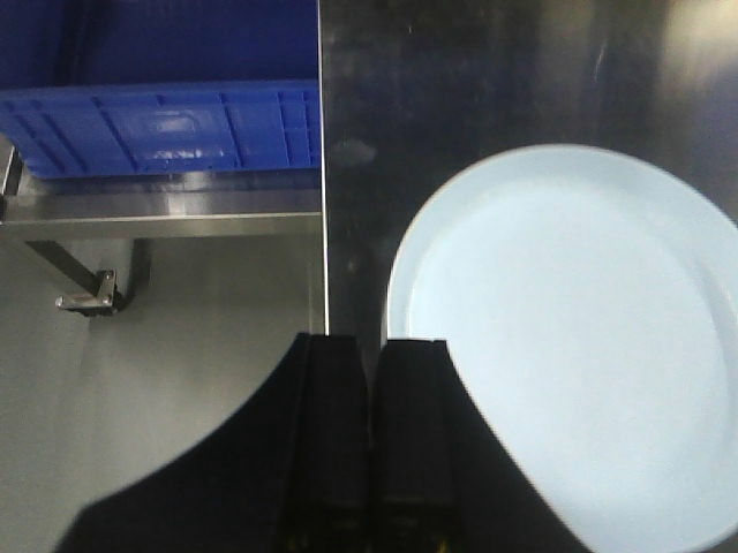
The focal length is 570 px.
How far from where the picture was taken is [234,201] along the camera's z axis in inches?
29.40

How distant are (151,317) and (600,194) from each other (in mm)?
984

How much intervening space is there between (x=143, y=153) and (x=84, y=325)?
538 millimetres

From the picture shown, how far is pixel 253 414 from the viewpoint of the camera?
8.7cm

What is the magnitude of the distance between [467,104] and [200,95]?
397 millimetres

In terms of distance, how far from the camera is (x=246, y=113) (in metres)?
0.659

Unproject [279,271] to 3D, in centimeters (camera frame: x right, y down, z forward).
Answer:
(-15.3, 3.8, 116.0)

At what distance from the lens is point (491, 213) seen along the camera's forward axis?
289 mm

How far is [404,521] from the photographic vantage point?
0.245ft

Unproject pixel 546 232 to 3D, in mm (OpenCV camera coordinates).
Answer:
(96, -11, 286)

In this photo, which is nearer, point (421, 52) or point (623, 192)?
point (623, 192)

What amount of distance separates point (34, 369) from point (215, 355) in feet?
1.108

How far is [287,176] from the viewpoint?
0.760m

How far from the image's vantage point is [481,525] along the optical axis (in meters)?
0.068

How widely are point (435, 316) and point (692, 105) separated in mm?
199

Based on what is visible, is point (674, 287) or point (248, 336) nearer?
point (674, 287)

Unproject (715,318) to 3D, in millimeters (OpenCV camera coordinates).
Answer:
(170, 31, 269)

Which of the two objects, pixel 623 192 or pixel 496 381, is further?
pixel 623 192

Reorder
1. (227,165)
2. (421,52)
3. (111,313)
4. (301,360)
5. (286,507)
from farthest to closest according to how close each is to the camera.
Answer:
(111,313), (227,165), (421,52), (301,360), (286,507)

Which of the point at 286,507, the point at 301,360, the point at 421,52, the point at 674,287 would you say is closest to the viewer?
the point at 286,507

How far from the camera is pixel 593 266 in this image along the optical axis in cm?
27.8

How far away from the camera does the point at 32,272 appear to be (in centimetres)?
116.2

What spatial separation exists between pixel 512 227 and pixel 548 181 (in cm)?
3.4
